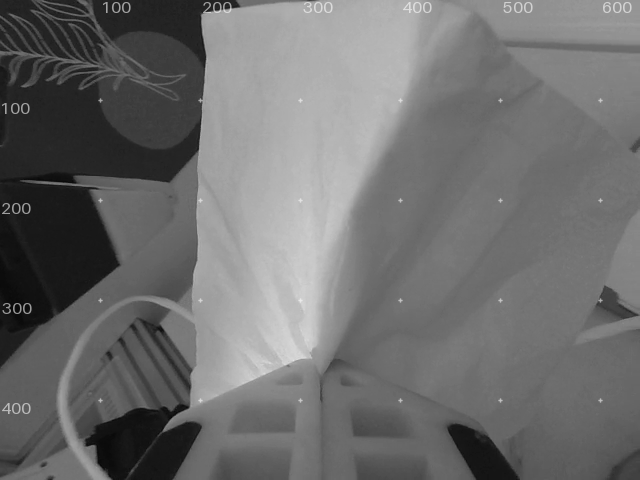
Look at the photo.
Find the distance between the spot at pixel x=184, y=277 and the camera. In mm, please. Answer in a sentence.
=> Looking through the camera, the spot at pixel x=184, y=277 is about 717 millimeters away.
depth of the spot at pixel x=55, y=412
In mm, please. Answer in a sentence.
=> The depth of the spot at pixel x=55, y=412 is 646 millimeters.
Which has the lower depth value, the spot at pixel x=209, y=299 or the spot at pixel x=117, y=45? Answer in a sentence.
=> Between the spot at pixel x=117, y=45 and the spot at pixel x=209, y=299, the nearer to the camera turns out to be the spot at pixel x=209, y=299.
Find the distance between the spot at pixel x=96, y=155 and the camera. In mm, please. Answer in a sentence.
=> The spot at pixel x=96, y=155 has a depth from the camera of 545 millimeters.
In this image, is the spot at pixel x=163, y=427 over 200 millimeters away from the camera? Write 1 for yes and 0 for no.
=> 1
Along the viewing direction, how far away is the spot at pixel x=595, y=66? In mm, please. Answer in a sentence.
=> In camera coordinates, the spot at pixel x=595, y=66 has a depth of 530 millimeters.
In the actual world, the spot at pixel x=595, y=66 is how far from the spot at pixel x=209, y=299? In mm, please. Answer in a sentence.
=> The actual distance between the spot at pixel x=595, y=66 and the spot at pixel x=209, y=299 is close to 627 millimeters.
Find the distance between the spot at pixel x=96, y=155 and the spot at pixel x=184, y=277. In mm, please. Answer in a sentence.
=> The real-world distance between the spot at pixel x=96, y=155 and the spot at pixel x=184, y=277 is approximately 262 millimeters.
